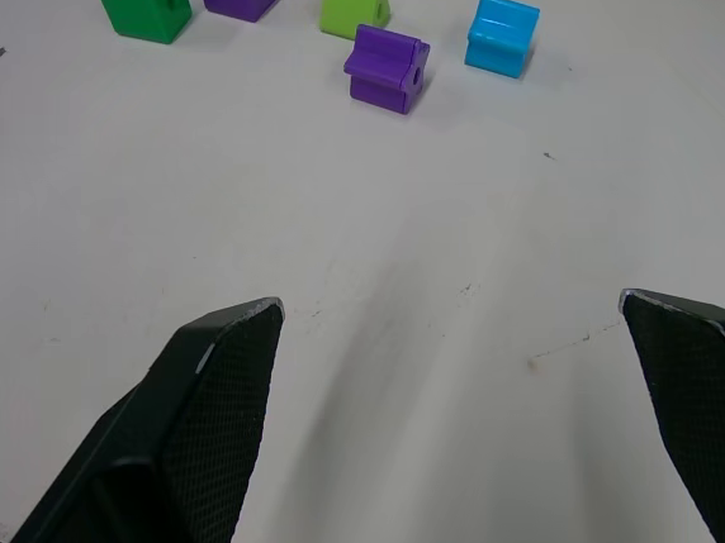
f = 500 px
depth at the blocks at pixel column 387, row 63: 22.2 cm.
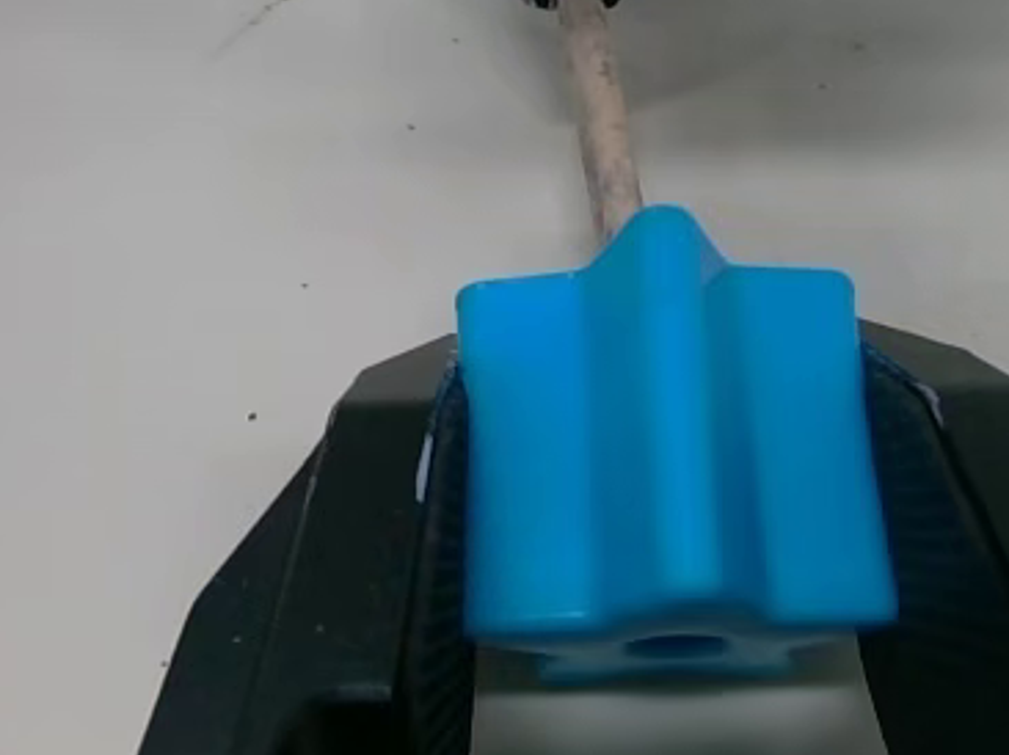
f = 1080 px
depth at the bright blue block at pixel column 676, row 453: 7.3 cm.
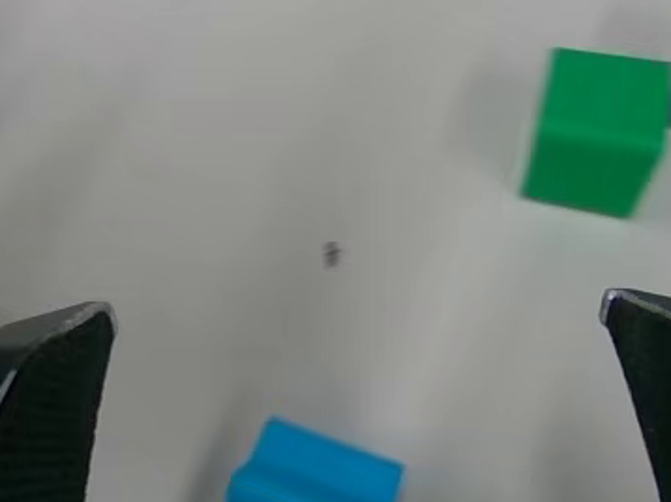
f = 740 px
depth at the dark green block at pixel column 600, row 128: 17.2 cm.
